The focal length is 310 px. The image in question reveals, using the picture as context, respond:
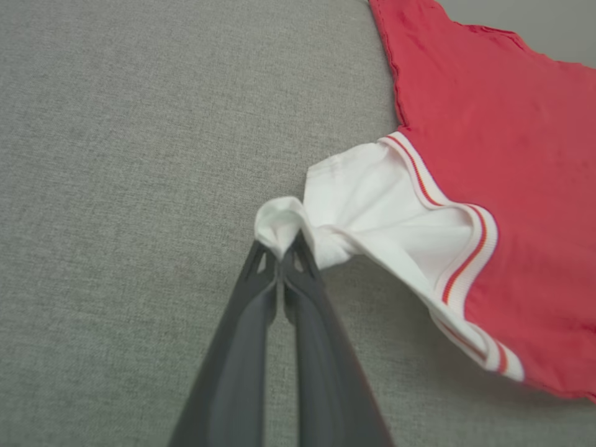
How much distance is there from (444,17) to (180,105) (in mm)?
346

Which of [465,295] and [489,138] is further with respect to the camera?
[489,138]

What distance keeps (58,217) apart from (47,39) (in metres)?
0.14

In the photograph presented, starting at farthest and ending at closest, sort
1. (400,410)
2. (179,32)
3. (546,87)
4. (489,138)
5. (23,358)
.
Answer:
(546,87) > (489,138) > (179,32) > (400,410) > (23,358)

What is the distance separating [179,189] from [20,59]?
13.7 cm

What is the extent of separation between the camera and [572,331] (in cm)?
17.0

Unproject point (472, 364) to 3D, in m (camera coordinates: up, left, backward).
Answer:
(-0.067, -0.083, -0.151)

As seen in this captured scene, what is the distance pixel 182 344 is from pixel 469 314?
0.13 meters

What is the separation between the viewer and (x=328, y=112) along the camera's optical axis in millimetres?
201

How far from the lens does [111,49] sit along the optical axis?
181mm

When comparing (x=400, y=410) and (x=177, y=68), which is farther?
(x=177, y=68)

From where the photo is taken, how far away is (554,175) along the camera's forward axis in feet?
0.77

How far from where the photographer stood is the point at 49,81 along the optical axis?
15.6 centimetres

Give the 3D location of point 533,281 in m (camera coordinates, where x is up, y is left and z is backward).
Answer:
(-0.031, -0.126, -0.171)

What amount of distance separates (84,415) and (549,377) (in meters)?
0.21

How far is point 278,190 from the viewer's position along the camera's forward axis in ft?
0.53

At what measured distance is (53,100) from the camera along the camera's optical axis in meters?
0.15

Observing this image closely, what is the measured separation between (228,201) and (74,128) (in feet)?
0.30

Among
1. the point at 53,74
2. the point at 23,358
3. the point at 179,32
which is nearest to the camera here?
the point at 23,358

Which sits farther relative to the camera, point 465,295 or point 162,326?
point 465,295

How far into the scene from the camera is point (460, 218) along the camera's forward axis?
0.14m

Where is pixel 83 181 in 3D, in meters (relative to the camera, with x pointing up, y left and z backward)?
(0.020, 0.103, -0.135)

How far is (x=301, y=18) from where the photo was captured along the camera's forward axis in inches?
10.27
